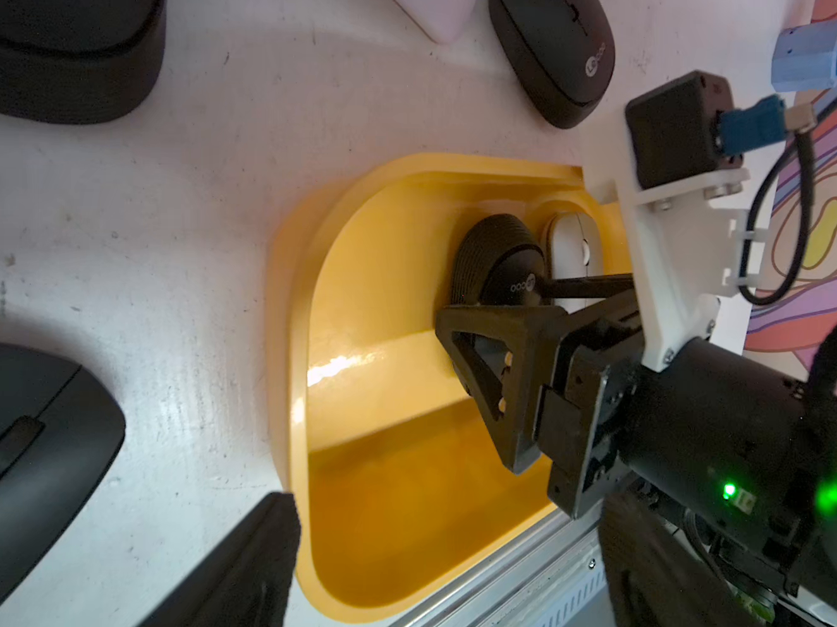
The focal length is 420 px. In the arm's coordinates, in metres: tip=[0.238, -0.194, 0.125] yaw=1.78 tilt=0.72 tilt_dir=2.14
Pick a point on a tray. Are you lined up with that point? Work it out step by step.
Tray: at (361, 273)
Spot straight below the gripper: (277, 354)
Error right in the image ≈ 0.040 m
Error up in the image ≈ 0.027 m
Image right, in the arm's axes = (cos(yaw), sin(yaw)) = (cos(1.78), sin(1.78)) = (-0.208, 0.978)
Image up, in the arm's axes = (-sin(yaw), cos(yaw)) = (-0.978, -0.208)
Move = error right · image right + error up · image up = 0.040 · (-0.208, 0.978) + 0.027 · (-0.978, -0.208) = (-0.035, 0.034) m
Target = tip + move = (0.238, -0.194) + (-0.035, 0.034) = (0.203, -0.160) m
Length of the move = √((-0.035)² + 0.034²) = 0.049 m
Lined up (within 0.02 m)? 0.049 ≥ 0.02, so no
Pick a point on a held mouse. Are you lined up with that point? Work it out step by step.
Held mouse: at (495, 264)
Spot straight below the gripper: (277, 354)
Error right in the image ≈ 0.101 m
Error up in the image ≈ 0.028 m
Image right, in the arm's axes = (cos(yaw), sin(yaw)) = (cos(1.78), sin(1.78)) = (-0.208, 0.978)
Image up, in the arm's axes = (-sin(yaw), cos(yaw)) = (-0.978, -0.208)
Move = error right · image right + error up · image up = 0.101 · (-0.208, 0.978) + 0.028 · (-0.978, -0.208) = (-0.048, 0.093) m
Target = tip + move = (0.238, -0.194) + (-0.048, 0.093) = (0.190, -0.101) m
Length of the move = √((-0.048)² + 0.093²) = 0.105 m
Lined up (within 0.02 m)? 0.105 ≥ 0.02, so no
